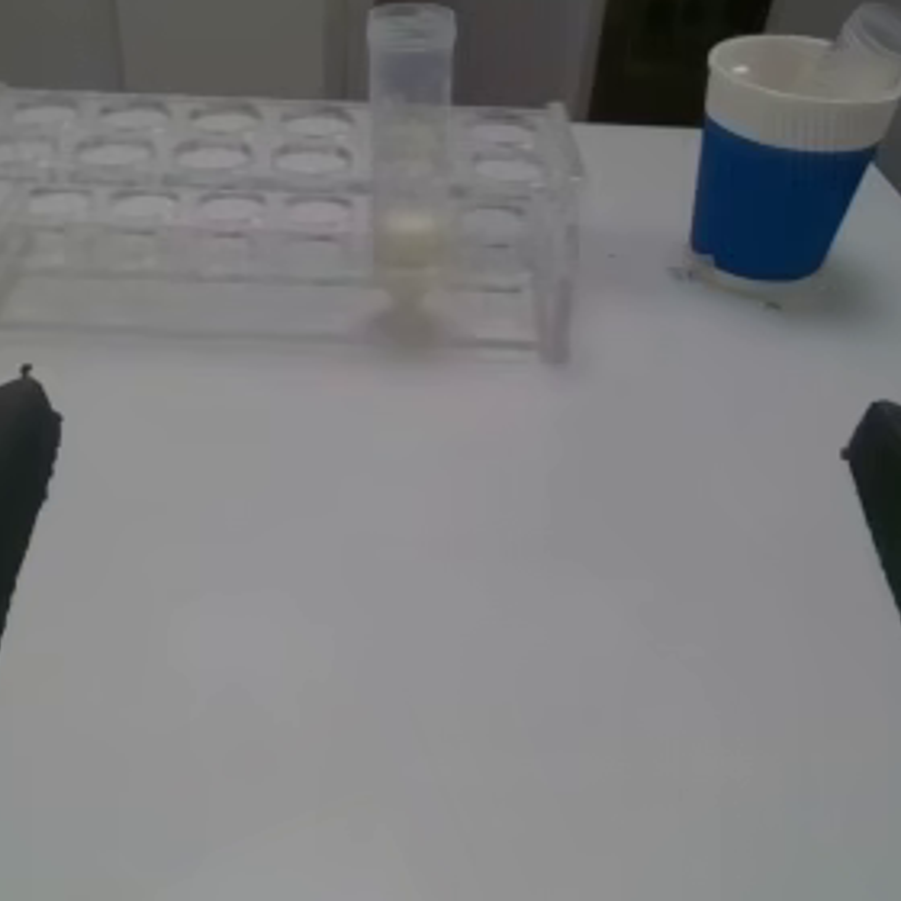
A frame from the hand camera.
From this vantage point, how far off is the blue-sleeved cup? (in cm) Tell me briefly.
Maybe 40.1 cm.
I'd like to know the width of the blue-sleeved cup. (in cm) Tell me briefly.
Just about 6.5 cm.
